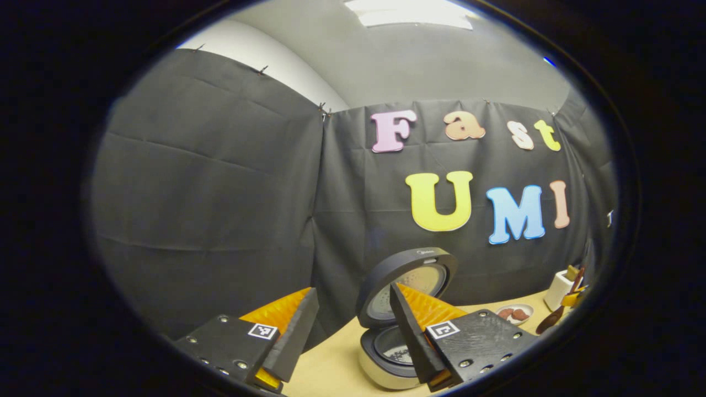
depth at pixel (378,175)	96.2 centimeters
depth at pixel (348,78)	200.2 centimeters
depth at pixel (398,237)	84.3 centimeters
